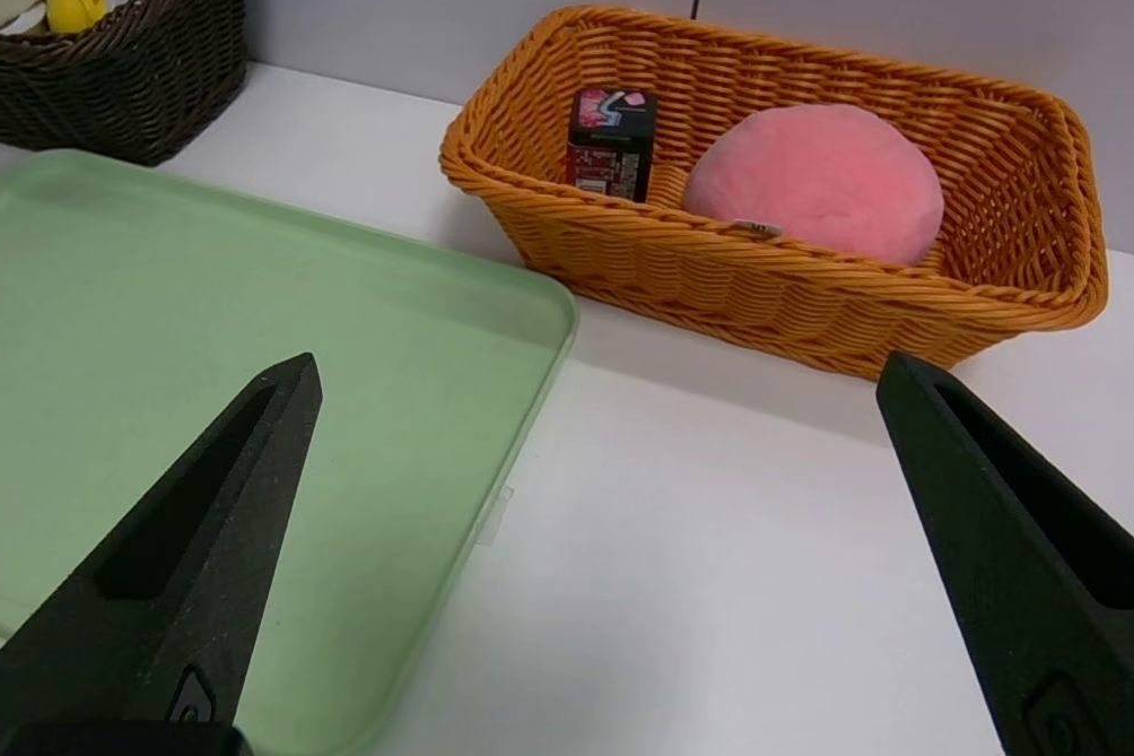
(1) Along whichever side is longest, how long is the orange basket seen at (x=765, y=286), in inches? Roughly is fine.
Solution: That's around 11 inches.
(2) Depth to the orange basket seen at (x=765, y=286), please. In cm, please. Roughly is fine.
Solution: Close to 33 centimetres.
